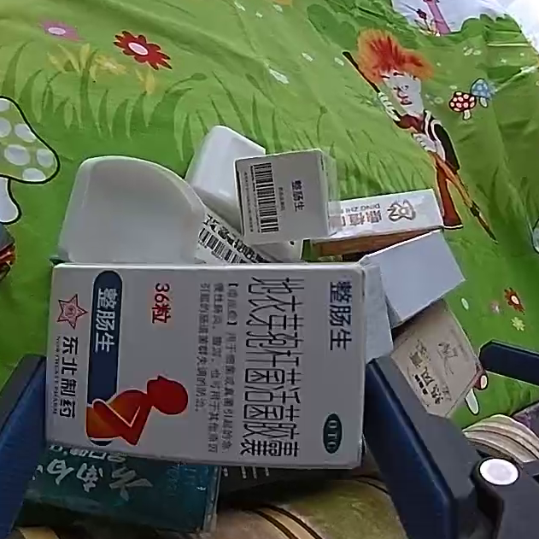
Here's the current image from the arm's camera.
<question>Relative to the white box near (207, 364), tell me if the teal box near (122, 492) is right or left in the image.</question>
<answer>left</answer>
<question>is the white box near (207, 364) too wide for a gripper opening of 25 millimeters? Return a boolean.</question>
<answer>true</answer>
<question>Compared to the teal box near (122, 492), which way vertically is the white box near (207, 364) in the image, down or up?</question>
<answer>up</answer>
